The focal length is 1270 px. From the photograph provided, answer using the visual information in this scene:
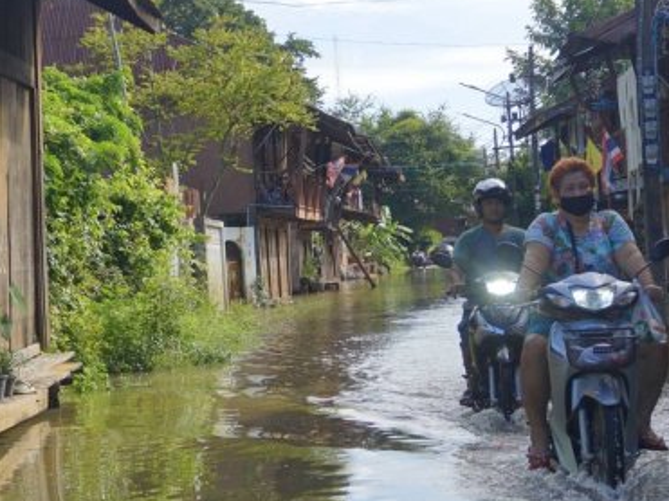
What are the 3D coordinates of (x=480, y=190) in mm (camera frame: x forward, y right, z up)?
(8692, 1005, 416)

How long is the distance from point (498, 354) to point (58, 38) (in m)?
32.8

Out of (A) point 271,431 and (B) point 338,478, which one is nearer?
(B) point 338,478

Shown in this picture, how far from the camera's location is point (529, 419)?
6795mm

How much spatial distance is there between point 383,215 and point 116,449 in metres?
59.2

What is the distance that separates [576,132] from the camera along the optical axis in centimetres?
4083

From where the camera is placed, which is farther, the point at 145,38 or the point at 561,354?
the point at 145,38

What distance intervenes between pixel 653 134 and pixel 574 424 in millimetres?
13763

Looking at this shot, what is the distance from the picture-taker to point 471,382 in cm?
945

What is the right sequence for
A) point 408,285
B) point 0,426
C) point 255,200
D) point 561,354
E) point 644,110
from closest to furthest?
point 561,354, point 0,426, point 644,110, point 255,200, point 408,285

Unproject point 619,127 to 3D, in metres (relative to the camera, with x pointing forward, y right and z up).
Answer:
(34.12, 7.71, 3.34)

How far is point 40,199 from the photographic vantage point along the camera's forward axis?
12.9 metres

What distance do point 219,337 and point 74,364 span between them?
15.1 feet

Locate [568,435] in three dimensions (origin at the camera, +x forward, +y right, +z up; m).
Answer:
(6.29, 1.16, -0.92)

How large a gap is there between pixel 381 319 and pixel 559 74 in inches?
411

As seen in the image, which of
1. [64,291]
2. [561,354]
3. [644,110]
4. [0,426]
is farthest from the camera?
[644,110]

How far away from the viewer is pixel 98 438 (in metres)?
9.60

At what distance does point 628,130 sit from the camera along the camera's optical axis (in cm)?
3210

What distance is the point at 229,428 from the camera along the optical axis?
32.6ft

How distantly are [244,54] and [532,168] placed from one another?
2366 centimetres

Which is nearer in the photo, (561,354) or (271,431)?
(561,354)

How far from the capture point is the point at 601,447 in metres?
6.21

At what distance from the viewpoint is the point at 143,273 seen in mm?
17218
